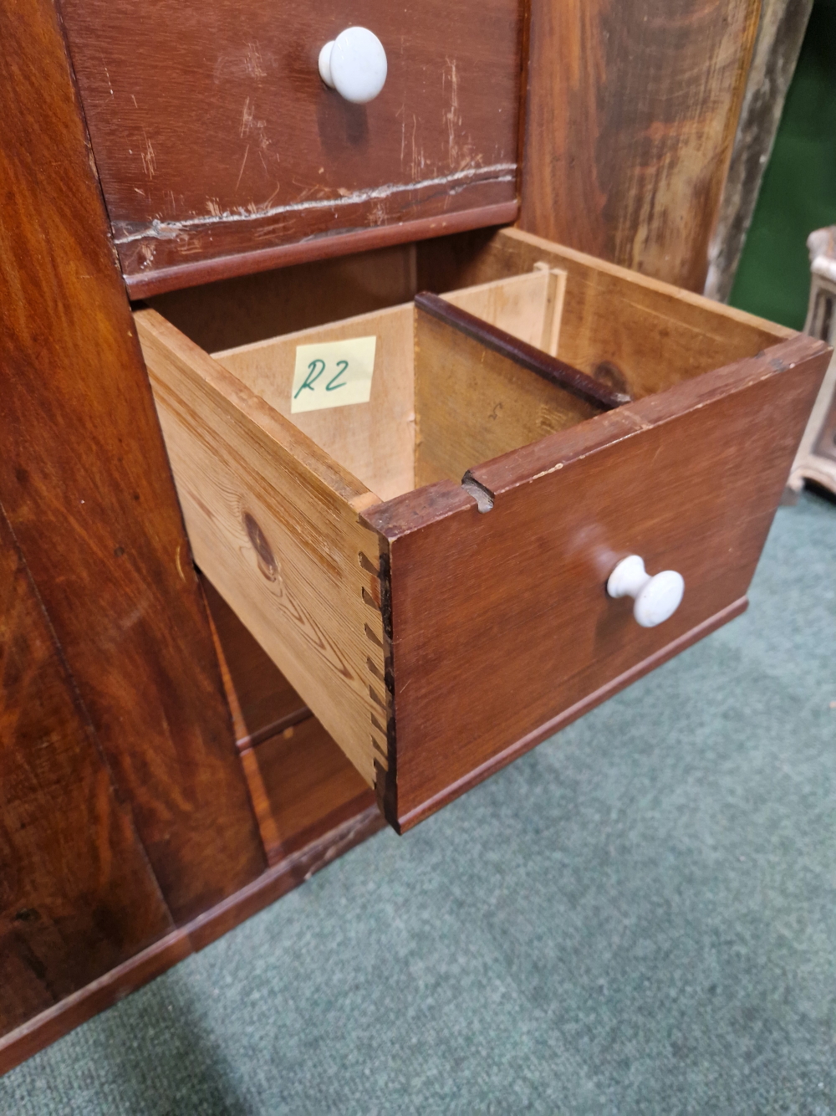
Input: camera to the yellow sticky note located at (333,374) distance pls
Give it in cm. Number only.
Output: 96.6
